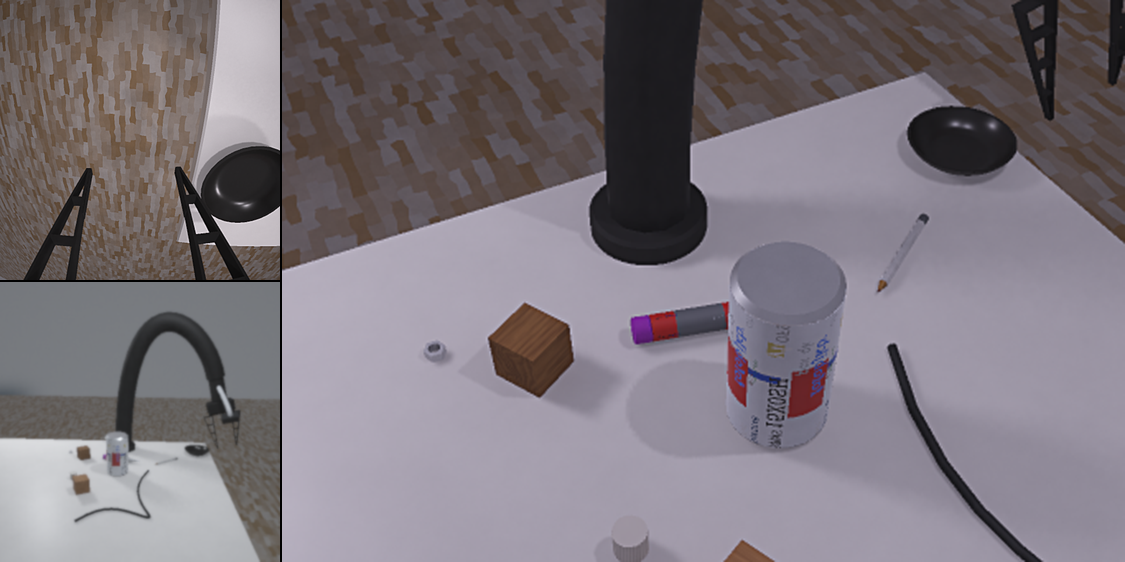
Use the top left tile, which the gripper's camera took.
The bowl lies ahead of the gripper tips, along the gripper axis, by 0.8 cm.
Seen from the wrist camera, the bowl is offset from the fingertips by 10.8 cm to the right.
